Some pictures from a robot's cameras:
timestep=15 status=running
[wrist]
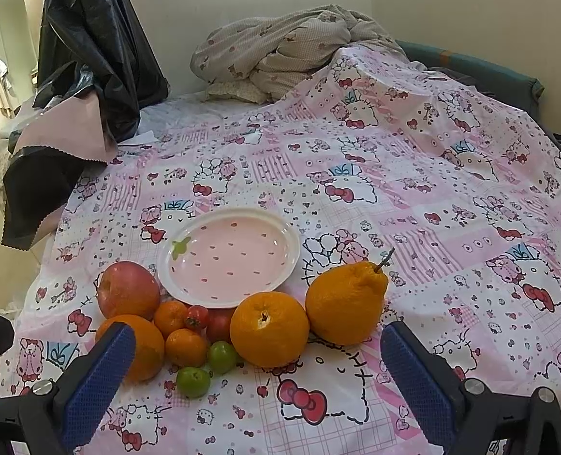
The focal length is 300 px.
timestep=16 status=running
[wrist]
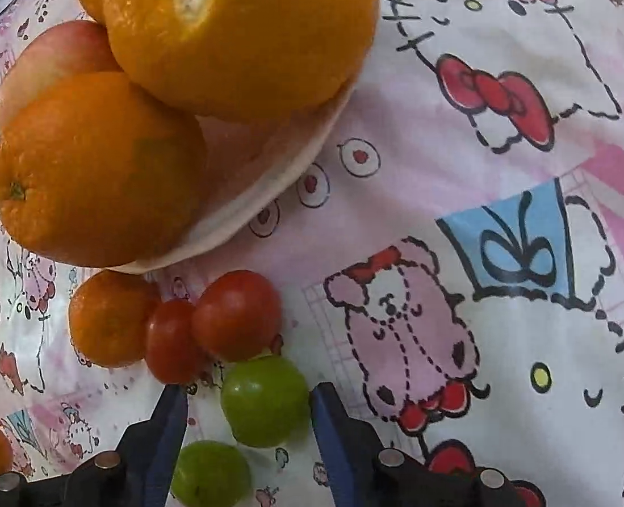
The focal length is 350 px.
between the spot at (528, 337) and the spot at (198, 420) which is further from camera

The spot at (198, 420).

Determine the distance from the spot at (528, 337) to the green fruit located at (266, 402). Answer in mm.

~88 millimetres.

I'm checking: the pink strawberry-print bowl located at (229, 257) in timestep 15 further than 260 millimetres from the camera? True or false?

True.

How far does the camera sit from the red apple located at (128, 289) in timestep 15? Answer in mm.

~307 millimetres.

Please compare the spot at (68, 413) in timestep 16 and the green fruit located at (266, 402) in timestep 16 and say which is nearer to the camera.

The green fruit located at (266, 402) in timestep 16.

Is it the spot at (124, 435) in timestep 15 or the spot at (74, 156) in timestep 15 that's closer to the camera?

The spot at (124, 435) in timestep 15.

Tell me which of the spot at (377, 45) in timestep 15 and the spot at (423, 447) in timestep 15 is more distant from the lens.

The spot at (377, 45) in timestep 15.

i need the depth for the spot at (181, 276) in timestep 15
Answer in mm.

~397 millimetres.

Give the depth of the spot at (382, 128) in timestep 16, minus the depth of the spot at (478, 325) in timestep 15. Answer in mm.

-154 millimetres.

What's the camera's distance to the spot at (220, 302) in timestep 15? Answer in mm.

~340 millimetres.

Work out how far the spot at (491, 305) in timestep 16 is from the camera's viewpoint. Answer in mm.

~98 millimetres.

